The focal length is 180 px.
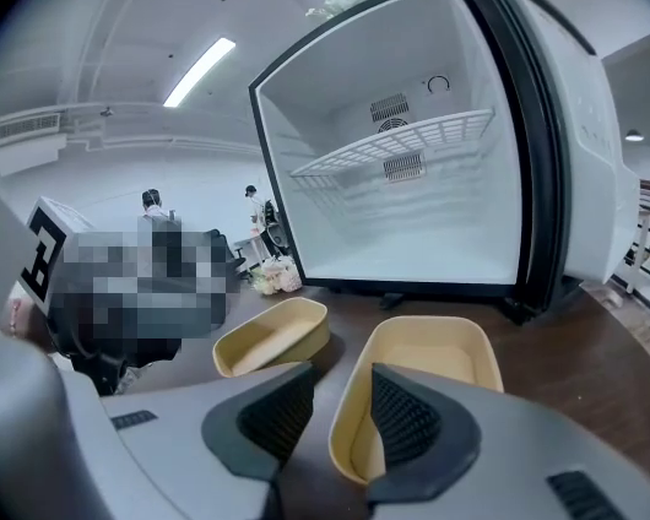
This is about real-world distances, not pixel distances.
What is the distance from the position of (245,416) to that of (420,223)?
47.1cm

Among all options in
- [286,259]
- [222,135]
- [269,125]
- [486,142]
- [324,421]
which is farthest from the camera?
[222,135]

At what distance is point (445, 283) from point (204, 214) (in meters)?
4.102

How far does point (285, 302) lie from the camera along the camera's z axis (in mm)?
327

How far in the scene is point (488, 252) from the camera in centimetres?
24.4

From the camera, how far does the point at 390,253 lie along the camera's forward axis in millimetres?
370

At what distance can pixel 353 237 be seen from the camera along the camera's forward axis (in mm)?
539

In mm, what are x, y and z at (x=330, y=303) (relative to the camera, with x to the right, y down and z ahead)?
(10, 89, 370)

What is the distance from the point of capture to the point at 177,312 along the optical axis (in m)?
0.116

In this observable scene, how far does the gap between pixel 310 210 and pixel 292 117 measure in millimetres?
221

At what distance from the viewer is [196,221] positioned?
10.519 ft

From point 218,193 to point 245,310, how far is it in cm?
400.1

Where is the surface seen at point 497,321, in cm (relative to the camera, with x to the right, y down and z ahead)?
(23.1, 8.1, 18.0)

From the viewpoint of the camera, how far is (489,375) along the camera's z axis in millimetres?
98

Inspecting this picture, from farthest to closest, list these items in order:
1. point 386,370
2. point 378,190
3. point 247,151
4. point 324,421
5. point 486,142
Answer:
point 247,151
point 378,190
point 486,142
point 324,421
point 386,370

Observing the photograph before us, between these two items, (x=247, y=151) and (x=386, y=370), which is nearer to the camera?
(x=386, y=370)

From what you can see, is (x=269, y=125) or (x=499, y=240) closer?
(x=499, y=240)

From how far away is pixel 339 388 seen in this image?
17.7cm

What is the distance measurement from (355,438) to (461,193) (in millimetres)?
463

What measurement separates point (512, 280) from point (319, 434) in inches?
11.53

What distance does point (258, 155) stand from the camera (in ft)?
14.445

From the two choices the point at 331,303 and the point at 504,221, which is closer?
the point at 504,221

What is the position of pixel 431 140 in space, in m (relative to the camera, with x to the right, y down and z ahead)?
(0.186, -0.223, 0.277)
